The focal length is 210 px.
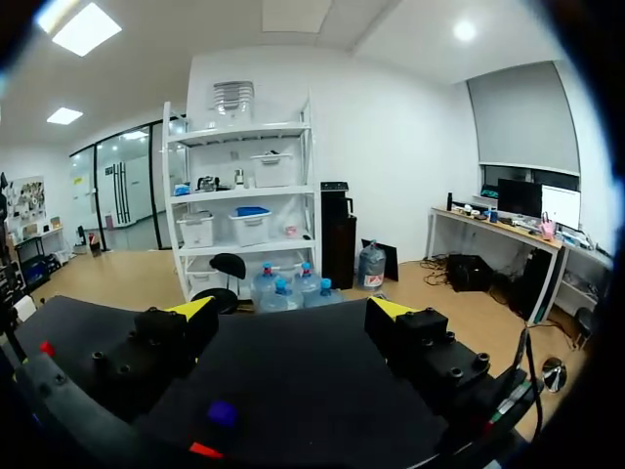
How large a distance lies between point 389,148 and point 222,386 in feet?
7.422

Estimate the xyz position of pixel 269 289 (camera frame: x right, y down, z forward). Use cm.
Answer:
(-18.2, 40.2, 127.0)

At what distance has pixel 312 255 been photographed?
5.321 ft

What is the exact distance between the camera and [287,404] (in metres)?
0.219

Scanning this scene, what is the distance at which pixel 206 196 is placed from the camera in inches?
54.47

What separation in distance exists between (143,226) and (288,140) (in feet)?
10.175

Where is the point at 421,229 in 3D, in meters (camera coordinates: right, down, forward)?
(1.503, 0.029, 2.185)

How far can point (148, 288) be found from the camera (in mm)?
1862

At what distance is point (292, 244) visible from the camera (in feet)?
5.117

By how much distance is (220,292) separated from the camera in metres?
1.238

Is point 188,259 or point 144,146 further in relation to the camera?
point 144,146

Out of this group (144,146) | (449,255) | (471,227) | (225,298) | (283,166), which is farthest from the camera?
(144,146)

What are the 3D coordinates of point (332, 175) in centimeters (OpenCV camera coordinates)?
(33.6, -49.4, 192.4)

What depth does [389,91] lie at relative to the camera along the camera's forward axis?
174.6 centimetres

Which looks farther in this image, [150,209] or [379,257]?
[150,209]

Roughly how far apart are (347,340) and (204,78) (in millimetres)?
2341

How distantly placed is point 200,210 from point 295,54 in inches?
73.78

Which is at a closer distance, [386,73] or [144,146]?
[386,73]

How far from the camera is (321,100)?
174.1 centimetres

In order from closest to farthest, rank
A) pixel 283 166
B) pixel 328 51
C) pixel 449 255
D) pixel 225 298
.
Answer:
pixel 225 298 < pixel 283 166 < pixel 328 51 < pixel 449 255

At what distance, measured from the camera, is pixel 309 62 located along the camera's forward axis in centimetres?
161.6

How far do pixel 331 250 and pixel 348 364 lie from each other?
1524mm

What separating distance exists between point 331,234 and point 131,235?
3.665 m
